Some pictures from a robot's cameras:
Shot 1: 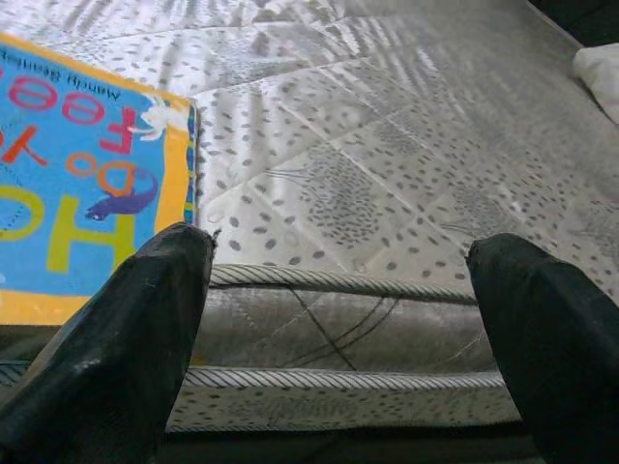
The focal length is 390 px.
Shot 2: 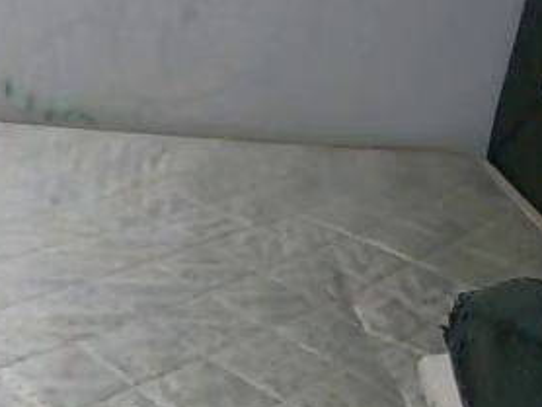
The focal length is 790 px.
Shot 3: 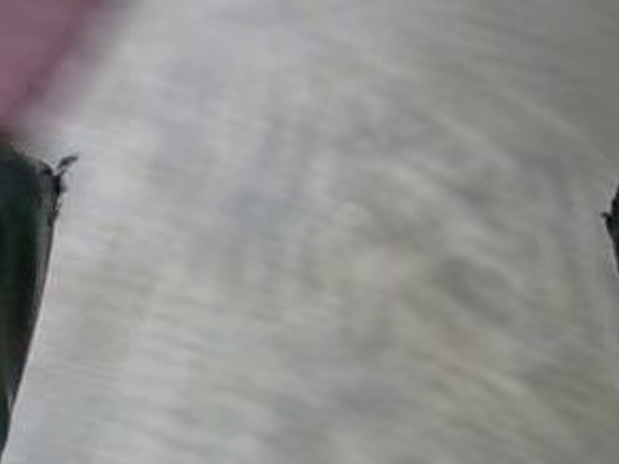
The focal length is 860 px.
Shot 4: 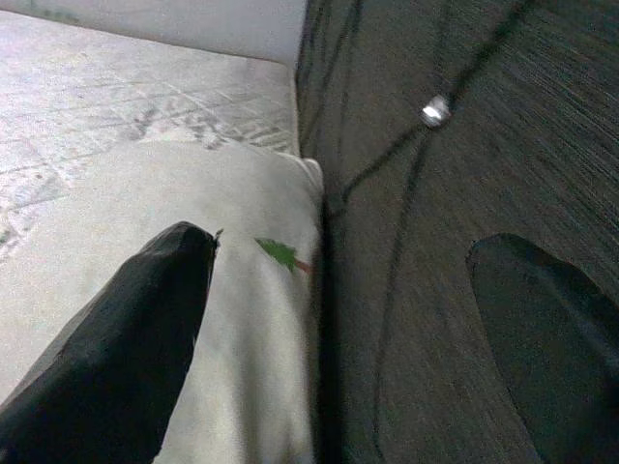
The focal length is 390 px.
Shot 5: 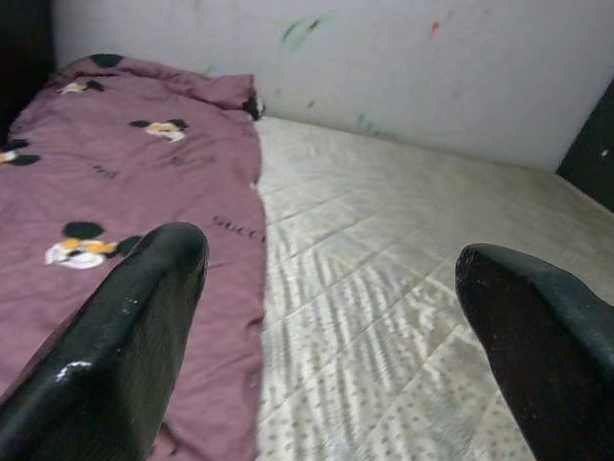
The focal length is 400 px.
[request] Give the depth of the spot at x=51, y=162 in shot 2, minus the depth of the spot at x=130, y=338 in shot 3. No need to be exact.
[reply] 701mm
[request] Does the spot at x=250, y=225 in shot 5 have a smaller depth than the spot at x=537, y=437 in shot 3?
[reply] no
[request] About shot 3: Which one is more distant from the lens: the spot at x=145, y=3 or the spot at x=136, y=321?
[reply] the spot at x=145, y=3
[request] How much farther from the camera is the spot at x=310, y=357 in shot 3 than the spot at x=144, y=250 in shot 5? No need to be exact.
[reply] 450mm
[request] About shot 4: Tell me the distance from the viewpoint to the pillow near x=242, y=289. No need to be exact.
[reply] 319mm
